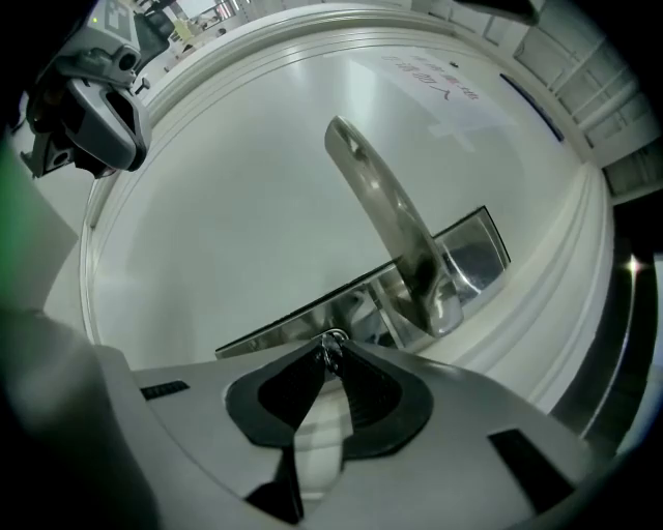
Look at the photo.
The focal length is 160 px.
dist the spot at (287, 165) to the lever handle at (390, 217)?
142 mm
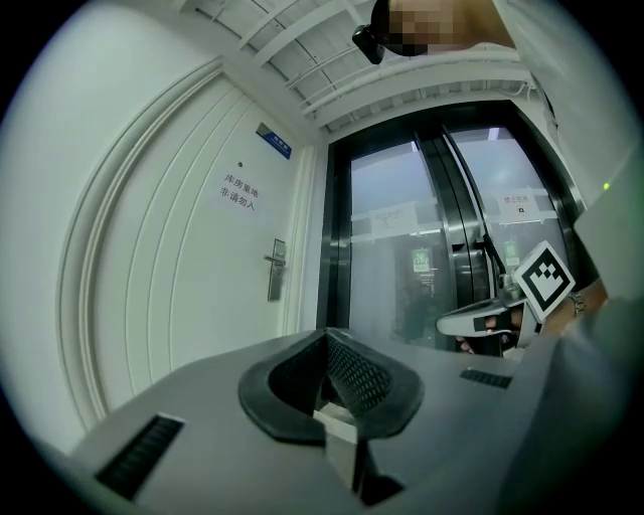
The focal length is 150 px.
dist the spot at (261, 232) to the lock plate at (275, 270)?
211 mm
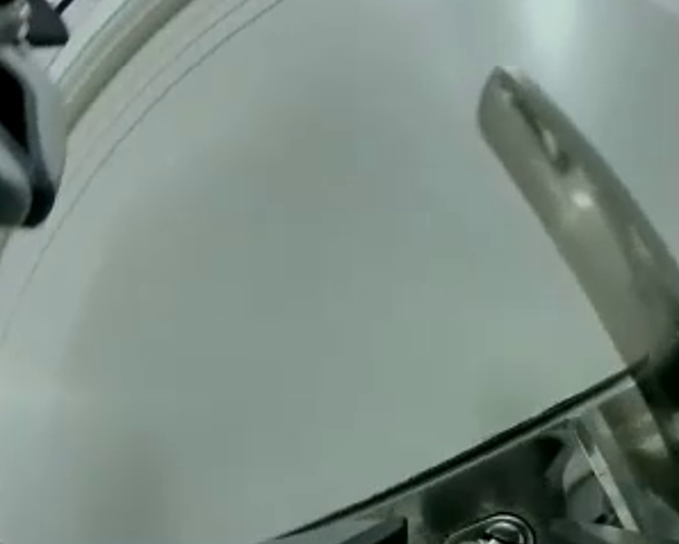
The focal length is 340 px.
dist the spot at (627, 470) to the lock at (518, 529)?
47 mm
